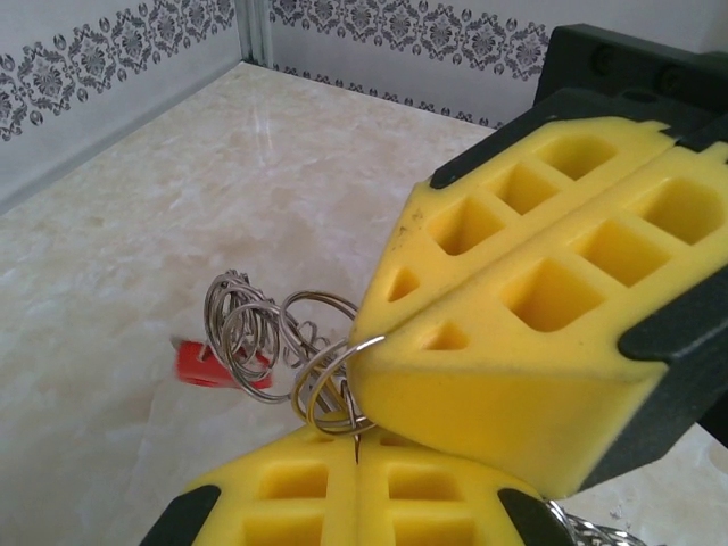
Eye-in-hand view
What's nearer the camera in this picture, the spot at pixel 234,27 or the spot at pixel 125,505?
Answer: The spot at pixel 125,505
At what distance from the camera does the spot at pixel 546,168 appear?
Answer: Approximately 0.08m
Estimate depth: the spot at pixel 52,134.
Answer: Approximately 0.48m
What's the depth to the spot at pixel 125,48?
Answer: Approximately 0.53m
